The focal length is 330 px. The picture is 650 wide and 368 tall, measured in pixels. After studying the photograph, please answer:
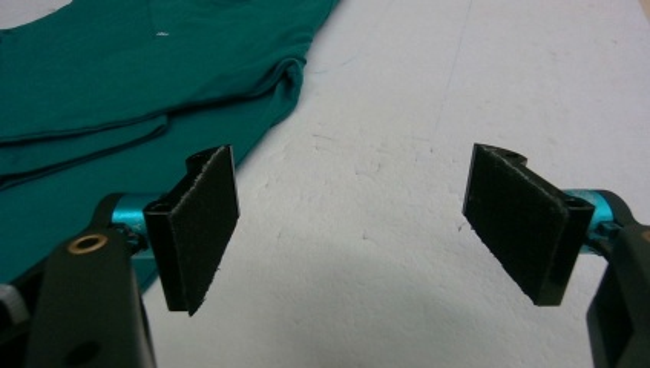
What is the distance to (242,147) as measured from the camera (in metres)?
0.192

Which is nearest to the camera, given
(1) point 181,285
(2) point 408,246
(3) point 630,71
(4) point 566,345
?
(1) point 181,285

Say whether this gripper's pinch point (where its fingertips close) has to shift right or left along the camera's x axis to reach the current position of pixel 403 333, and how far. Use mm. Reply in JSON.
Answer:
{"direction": "right", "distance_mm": 19}

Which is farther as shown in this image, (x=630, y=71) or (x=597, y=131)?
(x=630, y=71)

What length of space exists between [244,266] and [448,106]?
0.149 metres

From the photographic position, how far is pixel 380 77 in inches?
9.08

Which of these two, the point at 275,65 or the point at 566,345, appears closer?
the point at 566,345

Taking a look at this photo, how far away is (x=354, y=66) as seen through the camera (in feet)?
0.802

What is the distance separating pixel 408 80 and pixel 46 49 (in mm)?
332

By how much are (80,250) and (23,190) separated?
170mm

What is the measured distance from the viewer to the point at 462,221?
147 millimetres

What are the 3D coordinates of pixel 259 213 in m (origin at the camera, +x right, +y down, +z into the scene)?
(-0.031, 0.015, 0.161)

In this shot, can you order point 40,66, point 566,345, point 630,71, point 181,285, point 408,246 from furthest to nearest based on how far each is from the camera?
point 40,66 > point 630,71 > point 408,246 > point 566,345 > point 181,285

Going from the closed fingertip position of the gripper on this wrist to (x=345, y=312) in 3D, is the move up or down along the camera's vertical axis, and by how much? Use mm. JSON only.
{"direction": "down", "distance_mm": 42}

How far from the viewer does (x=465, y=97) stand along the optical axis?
20.7 centimetres

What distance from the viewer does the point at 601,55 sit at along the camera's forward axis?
0.222 metres

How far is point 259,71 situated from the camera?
0.726 ft

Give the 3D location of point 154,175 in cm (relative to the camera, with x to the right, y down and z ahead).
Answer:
(-9.5, -0.4, 18.5)

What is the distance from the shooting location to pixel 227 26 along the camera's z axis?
0.311 metres

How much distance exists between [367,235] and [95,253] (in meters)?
0.104

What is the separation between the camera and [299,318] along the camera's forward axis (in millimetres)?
125

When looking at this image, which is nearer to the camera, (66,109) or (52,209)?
(52,209)

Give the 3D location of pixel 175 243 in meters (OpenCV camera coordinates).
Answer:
(-0.032, 0.013, 0.071)

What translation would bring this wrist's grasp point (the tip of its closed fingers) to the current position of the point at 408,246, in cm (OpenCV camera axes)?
(2.7, 2.0, 2.9)

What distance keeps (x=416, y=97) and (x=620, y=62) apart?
13.5 centimetres

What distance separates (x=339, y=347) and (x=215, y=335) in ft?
0.153

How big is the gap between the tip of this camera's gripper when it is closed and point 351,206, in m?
0.046
